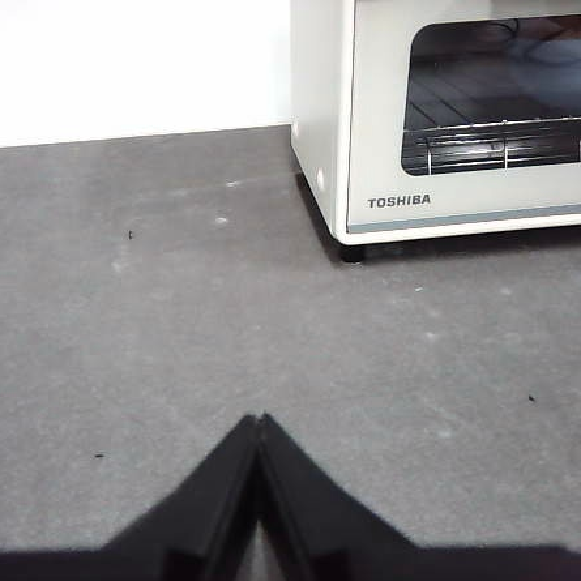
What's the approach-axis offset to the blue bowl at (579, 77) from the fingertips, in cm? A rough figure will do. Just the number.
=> 28
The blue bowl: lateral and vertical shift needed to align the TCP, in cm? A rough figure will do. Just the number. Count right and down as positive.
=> (+19, -8)
